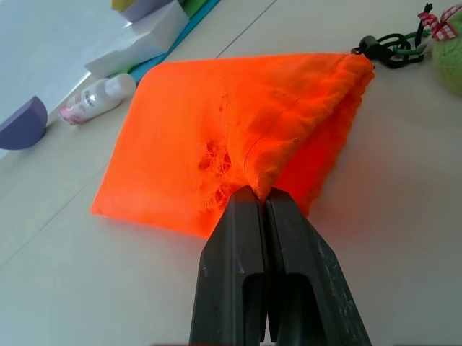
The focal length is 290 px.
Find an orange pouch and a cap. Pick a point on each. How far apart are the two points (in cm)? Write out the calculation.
Orange pouch: pixel (212, 127), depth ~ 14.4 cm
Cap: pixel (120, 86), depth ~ 35.4 cm
Gap in the image plane ~ 15.3 cm
Depth gap = 35.4 - 14.4 = 21.0 cm
Distance = sqrt(gap in the image plane**2 + depth gap**2) = sqrt(15.3**2 + 21.0**2) = 26.0 cm
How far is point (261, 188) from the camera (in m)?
0.087
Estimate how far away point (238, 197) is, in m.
0.084
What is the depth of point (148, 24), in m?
0.408
